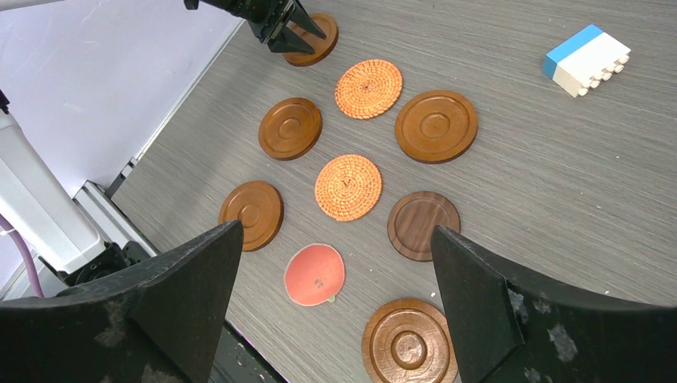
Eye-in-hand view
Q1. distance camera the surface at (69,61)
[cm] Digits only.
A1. 58.2

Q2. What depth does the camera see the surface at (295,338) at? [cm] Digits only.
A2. 44.3

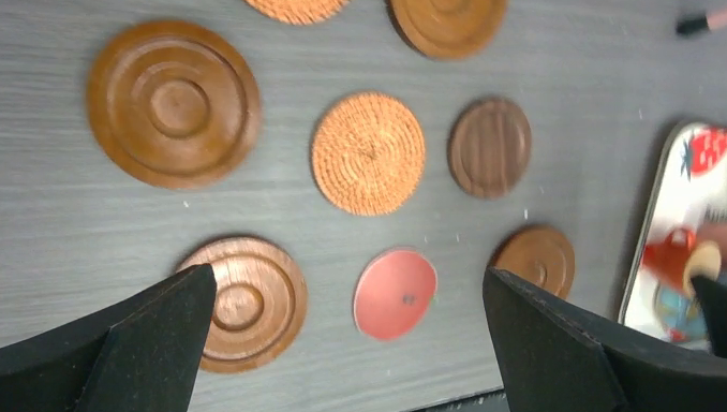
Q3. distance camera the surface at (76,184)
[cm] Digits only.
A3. 29.9

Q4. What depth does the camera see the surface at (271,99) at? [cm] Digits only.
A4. 33.9

